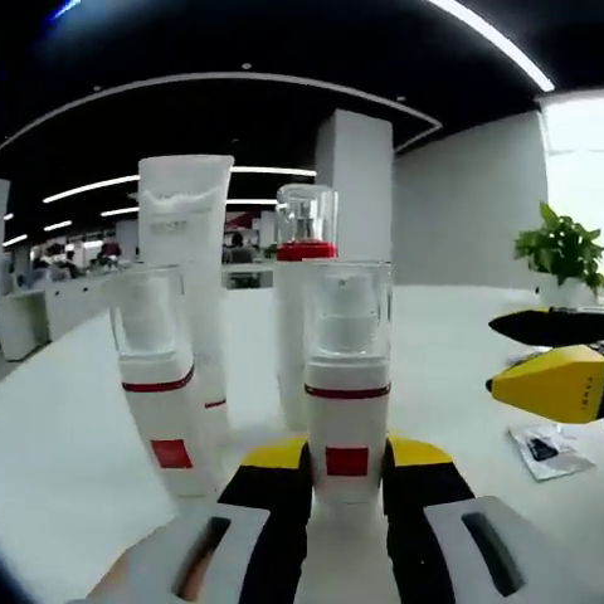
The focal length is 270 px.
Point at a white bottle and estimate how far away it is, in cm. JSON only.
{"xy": [347, 321], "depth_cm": 7.7}
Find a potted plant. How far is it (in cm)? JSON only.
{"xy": [560, 251], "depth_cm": 61.5}
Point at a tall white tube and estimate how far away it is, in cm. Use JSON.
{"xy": [183, 188], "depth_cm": 11.9}
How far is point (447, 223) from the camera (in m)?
2.87
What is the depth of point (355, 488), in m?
0.09
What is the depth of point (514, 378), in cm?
7.3
